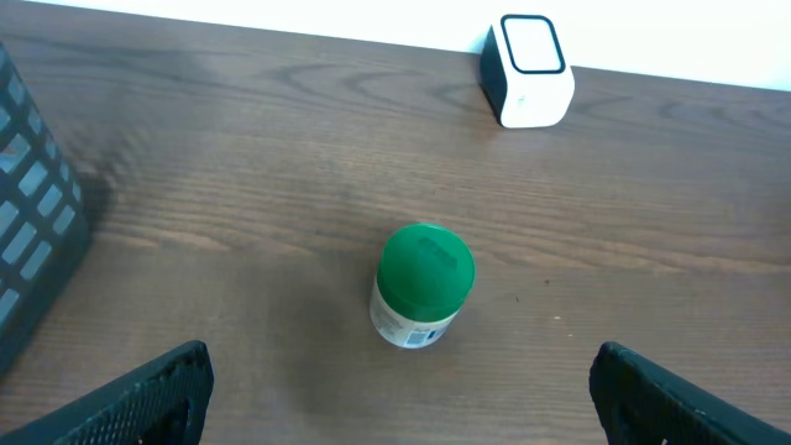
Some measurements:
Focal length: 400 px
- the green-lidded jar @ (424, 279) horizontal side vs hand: Right.
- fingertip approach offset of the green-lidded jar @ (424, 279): 6.0 in.
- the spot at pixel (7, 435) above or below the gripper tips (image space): Below.
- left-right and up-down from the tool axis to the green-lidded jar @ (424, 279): Right 0.7 in / down 3.1 in.
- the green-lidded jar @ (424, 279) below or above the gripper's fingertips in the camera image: Above.
